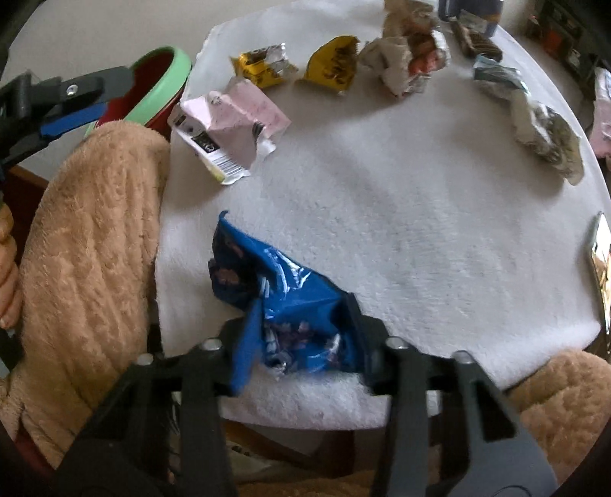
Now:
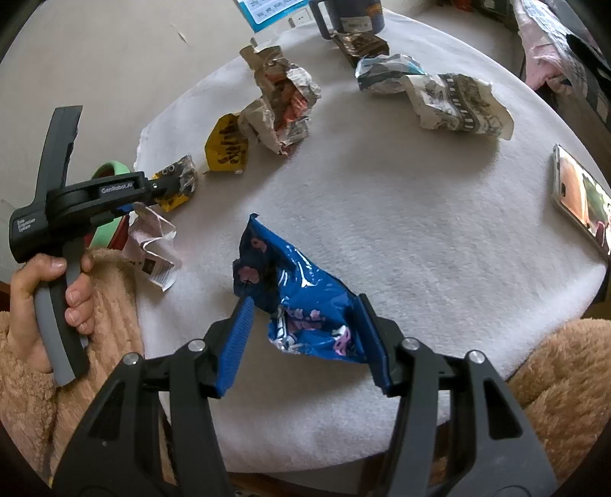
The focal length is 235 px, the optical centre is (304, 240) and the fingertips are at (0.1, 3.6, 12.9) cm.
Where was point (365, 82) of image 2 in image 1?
[479, 75]
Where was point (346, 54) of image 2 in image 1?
[463, 42]
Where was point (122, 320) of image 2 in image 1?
[142, 209]
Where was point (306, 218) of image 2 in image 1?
[408, 165]
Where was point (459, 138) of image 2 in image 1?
[539, 163]
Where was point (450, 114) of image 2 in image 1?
[545, 140]
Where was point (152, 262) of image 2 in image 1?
[214, 145]
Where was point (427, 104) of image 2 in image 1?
[532, 124]
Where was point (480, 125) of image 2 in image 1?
[562, 162]
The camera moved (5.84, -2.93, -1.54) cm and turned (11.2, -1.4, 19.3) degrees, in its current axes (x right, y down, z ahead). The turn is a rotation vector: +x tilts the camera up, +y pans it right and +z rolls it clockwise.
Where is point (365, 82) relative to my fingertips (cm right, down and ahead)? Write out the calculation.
In image 1: (479, 75)
Lens distortion: too large to triangulate
Depth ≈ 17.7 cm
Right of the camera ≈ 5.7 cm
Down from the camera ≈ -14.7 cm
From the fingertips = (right, down, depth) - fingertips = (5.7, -14.7, 17.7) - (0.1, 3.6, 12.9) = (5.6, -18.3, 4.8) cm
Would the fingertips close on that exact spot? no
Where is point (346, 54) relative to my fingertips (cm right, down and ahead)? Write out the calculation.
In image 1: (463, 42)
Lens distortion: too large to triangulate
Depth ≈ 20.3 cm
Right of the camera ≈ 4.8 cm
Down from the camera ≈ -21.3 cm
From the fingertips = (right, down, depth) - fingertips = (4.8, -21.3, 20.3) - (0.1, 3.6, 12.9) = (4.7, -24.9, 7.4) cm
Would the fingertips close on that exact spot? no
